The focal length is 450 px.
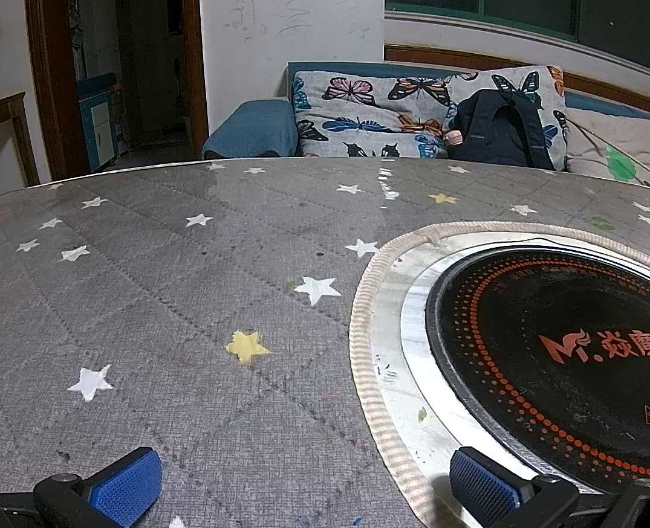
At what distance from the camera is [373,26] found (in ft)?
5.39

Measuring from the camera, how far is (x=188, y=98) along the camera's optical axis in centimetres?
176.9

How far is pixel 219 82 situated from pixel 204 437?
183.5 cm

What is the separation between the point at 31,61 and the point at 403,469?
2219 mm

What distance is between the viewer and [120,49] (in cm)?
316.5

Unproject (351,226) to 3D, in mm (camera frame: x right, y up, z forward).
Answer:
(17, 26, 303)

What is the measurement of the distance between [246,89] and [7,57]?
1.17 metres

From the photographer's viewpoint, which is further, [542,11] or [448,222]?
[542,11]

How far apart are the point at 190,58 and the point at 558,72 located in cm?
147.1

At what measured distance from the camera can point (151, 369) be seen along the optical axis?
0.569 ft

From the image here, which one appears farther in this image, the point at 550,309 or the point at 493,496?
the point at 550,309

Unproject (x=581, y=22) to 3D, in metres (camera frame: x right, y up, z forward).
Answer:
(1.528, 1.544, 2.114)

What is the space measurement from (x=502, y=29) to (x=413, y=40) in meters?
0.47

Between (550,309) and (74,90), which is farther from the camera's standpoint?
(74,90)

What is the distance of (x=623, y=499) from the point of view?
69 millimetres

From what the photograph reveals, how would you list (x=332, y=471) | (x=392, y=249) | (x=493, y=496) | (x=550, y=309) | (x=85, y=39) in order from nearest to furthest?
1. (x=493, y=496)
2. (x=332, y=471)
3. (x=550, y=309)
4. (x=392, y=249)
5. (x=85, y=39)

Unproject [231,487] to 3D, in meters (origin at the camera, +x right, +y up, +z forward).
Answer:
(-0.029, -0.069, 0.125)

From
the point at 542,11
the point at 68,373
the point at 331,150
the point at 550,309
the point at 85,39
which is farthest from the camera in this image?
the point at 85,39

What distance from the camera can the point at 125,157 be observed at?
3054 millimetres

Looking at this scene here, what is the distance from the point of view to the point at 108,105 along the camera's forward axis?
2815 millimetres

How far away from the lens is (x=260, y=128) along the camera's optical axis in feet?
3.88

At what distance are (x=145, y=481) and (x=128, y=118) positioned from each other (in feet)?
12.14

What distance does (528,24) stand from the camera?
216.5cm
